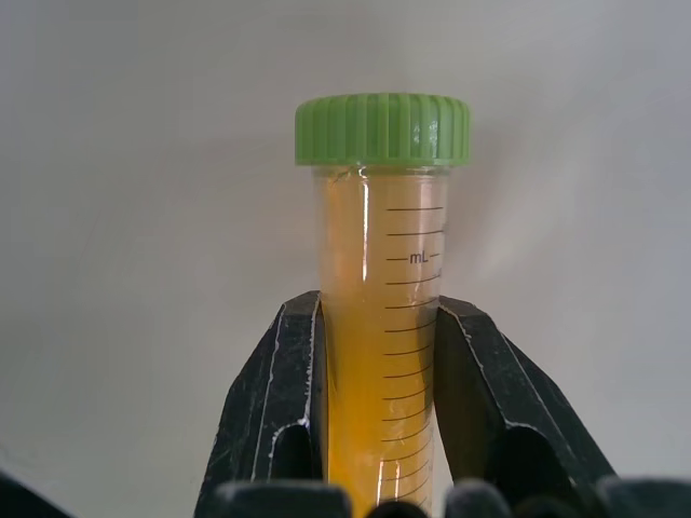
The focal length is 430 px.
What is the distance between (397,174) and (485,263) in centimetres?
5.4

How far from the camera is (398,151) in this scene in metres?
0.074

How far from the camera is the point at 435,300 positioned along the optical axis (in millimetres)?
88

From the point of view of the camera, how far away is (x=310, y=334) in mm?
77

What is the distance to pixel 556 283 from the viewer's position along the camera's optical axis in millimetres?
121

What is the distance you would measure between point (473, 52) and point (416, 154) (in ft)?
0.180

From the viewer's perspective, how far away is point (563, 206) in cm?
11.8

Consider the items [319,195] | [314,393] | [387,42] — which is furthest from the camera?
[387,42]

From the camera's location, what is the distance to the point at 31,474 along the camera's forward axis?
14.5 centimetres

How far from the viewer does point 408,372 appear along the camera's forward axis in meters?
0.086

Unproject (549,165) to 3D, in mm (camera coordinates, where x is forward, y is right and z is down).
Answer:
(116, 57, -26)

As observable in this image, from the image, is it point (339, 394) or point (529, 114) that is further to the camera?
point (529, 114)

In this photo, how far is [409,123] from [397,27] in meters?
0.050

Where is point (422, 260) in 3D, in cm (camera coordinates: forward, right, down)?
(8.2, 1.6, 0.0)

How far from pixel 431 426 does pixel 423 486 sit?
1.5 centimetres

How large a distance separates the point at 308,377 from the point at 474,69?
0.091m

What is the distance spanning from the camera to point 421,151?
7.5cm

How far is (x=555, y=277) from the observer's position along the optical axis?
12.1 centimetres

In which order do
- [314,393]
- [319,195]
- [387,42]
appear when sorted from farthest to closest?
[387,42] > [319,195] > [314,393]

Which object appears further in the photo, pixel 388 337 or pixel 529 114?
pixel 529 114

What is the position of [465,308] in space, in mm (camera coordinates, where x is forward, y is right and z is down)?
(87, 26, 10)

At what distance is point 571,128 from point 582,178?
0.014 metres
